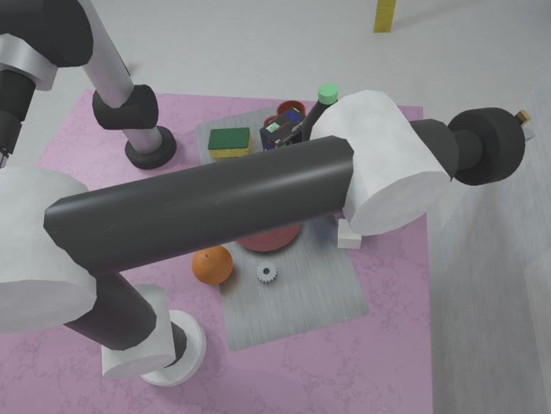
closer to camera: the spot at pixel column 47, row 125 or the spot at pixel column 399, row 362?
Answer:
the spot at pixel column 399, row 362
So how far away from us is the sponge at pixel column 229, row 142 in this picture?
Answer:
86.0 centimetres
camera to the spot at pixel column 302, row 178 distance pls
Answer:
29.5 centimetres
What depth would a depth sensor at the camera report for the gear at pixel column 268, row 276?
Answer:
69.1 centimetres
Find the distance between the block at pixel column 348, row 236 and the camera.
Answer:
68.7 centimetres
